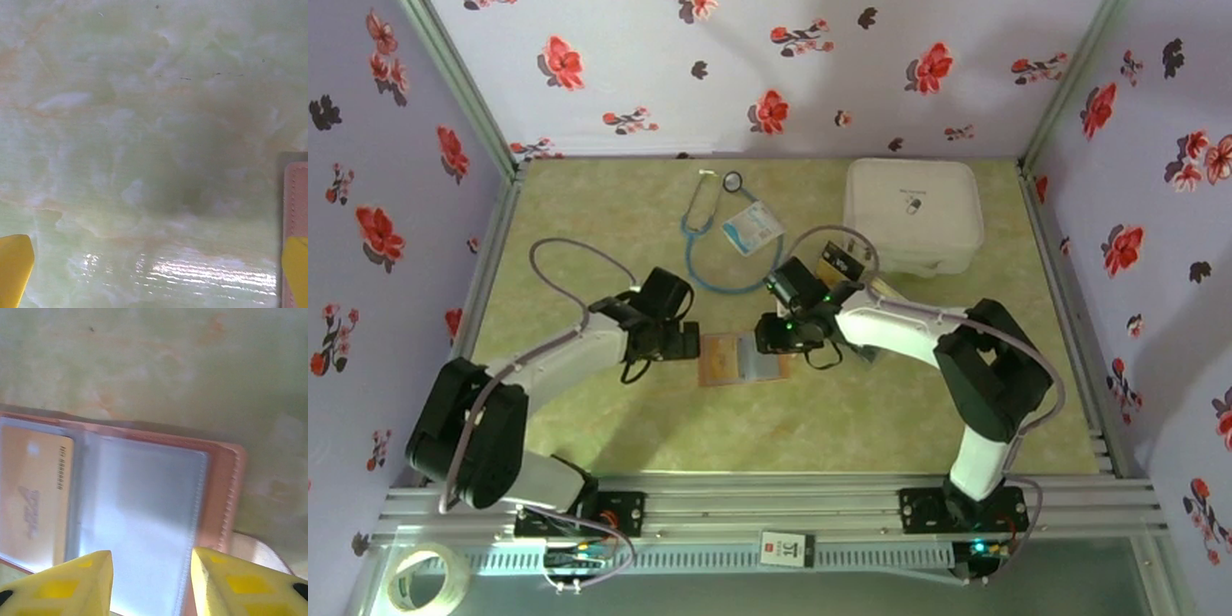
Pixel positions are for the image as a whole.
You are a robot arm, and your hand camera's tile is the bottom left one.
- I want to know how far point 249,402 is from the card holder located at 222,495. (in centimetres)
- About 4.4 centimetres.
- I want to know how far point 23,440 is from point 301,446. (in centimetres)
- About 15.6 centimetres.
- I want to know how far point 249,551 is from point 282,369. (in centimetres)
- About 8.3 centimetres.
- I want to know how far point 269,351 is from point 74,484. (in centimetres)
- About 12.0 centimetres.
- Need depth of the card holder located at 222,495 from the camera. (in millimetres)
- It's 120 millimetres away.
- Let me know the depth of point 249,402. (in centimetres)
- It's roughly 11.2 centimetres from the lens.
